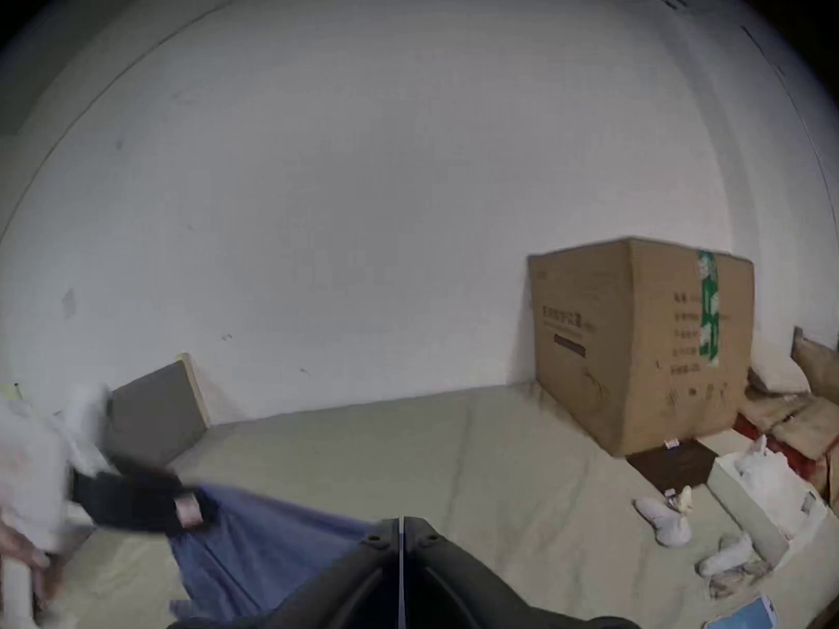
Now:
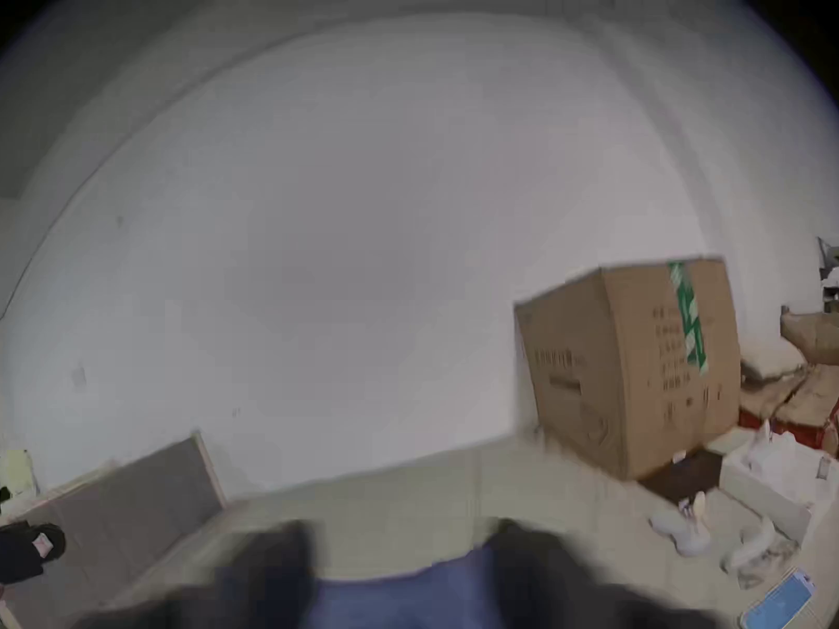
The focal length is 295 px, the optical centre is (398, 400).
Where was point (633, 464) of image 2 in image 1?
[625, 440]
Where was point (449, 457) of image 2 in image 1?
[440, 401]
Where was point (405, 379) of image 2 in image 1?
[404, 315]
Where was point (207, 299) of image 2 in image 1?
[205, 219]
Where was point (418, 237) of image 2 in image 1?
[437, 171]
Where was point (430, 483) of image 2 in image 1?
[418, 425]
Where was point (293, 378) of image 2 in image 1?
[288, 304]
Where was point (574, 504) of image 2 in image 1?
[560, 471]
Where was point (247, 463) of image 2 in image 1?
[235, 388]
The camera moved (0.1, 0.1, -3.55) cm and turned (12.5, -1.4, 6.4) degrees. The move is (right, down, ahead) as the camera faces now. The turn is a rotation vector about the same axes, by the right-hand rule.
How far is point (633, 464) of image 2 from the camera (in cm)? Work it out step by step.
Match in image 1: (625, 440)
Lens distortion: too large to triangulate
Estimated depth ≈ 55.6 cm
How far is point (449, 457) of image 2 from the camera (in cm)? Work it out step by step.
Match in image 1: (440, 401)
Lens distortion: small
Without the rotation = (440, 401) rotated by (-12.5, 1.4, -6.4) degrees = (452, 461)
Parallax in y = 461 - 457 = 4 px, too small to triangulate
Estimated depth ≈ 115.3 cm
